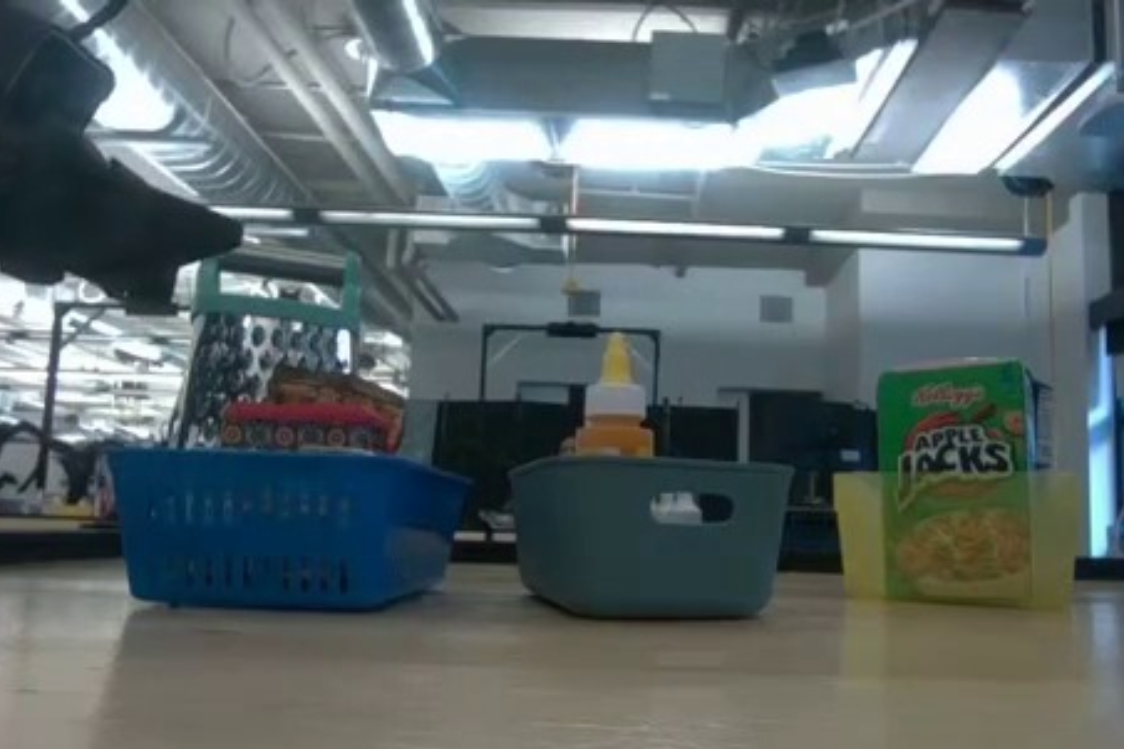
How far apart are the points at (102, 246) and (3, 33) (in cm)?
10.1
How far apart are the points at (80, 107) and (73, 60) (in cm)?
2.3
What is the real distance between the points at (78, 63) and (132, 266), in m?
0.10
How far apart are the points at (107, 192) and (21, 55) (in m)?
0.07
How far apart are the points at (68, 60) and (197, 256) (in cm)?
10.5
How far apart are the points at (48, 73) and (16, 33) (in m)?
0.02
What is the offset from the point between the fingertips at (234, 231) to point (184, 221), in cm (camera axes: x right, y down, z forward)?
-1.7, -0.2, -1.0
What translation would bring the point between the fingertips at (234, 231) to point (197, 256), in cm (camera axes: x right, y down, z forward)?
-2.0, 1.0, 0.5
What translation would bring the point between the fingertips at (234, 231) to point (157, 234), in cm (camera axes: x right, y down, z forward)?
-2.7, 0.5, -1.3
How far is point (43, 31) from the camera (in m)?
0.35
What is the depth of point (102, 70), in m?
0.39
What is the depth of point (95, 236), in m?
0.34
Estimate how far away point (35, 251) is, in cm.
33.4
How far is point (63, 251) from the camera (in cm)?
33.9
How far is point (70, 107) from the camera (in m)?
0.38
